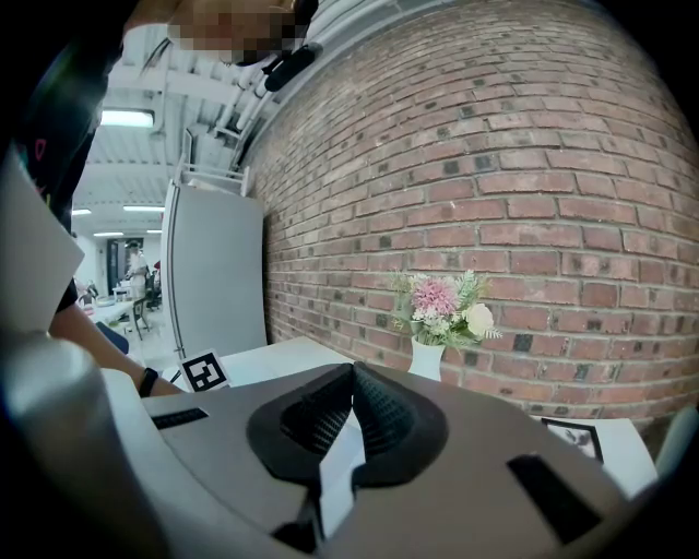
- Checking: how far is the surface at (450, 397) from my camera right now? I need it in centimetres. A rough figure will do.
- 6 centimetres.
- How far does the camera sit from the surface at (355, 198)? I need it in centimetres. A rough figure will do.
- 54 centimetres.
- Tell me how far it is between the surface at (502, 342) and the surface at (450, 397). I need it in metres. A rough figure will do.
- 0.39 metres.
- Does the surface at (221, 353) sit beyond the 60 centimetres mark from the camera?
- Yes.
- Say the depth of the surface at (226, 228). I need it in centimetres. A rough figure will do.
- 77 centimetres.
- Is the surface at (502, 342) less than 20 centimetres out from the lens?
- No.
